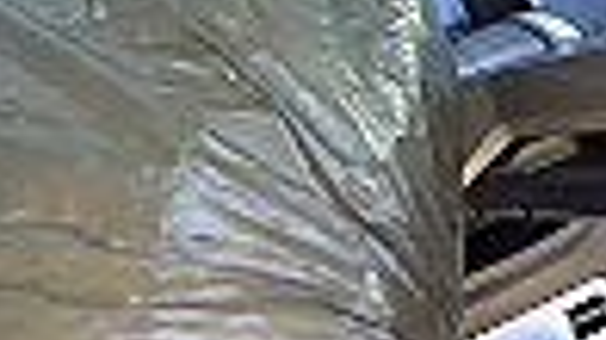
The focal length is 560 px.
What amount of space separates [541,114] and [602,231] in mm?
302

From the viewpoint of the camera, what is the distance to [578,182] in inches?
9.81

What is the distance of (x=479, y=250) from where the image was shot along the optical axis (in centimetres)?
46.4

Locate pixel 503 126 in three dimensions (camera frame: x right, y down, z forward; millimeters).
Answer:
(94, -20, 263)

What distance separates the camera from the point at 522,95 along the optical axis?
0.242 m

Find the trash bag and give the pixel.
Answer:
(120,139)

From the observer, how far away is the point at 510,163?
0.288 m

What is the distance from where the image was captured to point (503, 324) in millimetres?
466

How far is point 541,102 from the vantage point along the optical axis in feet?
0.770

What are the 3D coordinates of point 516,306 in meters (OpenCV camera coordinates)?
(0.175, 0.111, 0.467)

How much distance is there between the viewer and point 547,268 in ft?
1.536

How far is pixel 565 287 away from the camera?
0.480 meters
